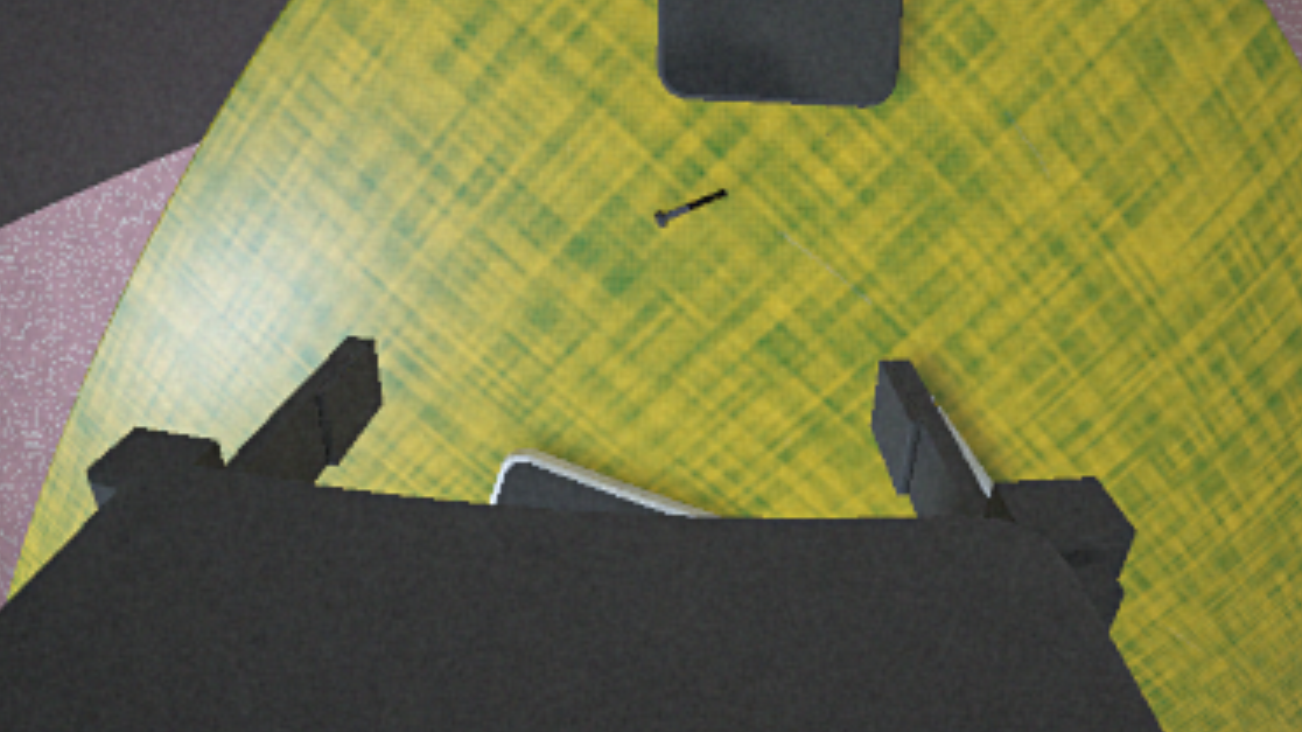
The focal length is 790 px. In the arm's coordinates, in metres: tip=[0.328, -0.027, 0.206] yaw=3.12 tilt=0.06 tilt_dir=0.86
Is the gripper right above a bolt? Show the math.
Bolt: at (666, 215)
Spot straight below the gripper: (674, 177)
Error right in the picture ≈ -0.002 m
Error up in the picture ≈ -0.012 m
Picture right, in the arm's axes = (cos(yaw), sin(yaw)) = (cos(3.12), sin(3.12)) = (-1.000, 0.022)
Picture up, in the arm's axes = (-sin(yaw), cos(yaw)) = (-0.022, -1.000)
Move = error right × picture right + error up × picture up = -0.002 × (-1.000, 0.022) + (-0.012) × (-0.022, -1.000) = (0.002, 0.012) m
New position = tip + move = (0.328, -0.027) + (0.002, 0.012) = (0.330, -0.015) m
Length of the move = √(0.002² + 0.012²) = 0.012 m
Lined up (within 0.02 m)? 0.012 < 0.02, so yes
